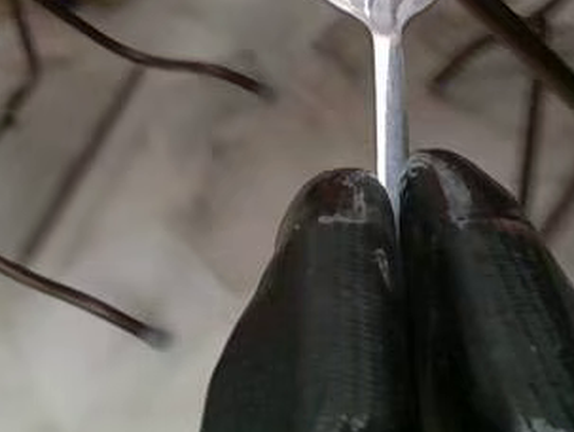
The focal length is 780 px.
the spot at x=451, y=296 distance from lens (m): 0.07
the spot at x=550, y=268 distance from lens (m): 0.07
the spot at x=491, y=243 distance from lens (m): 0.07
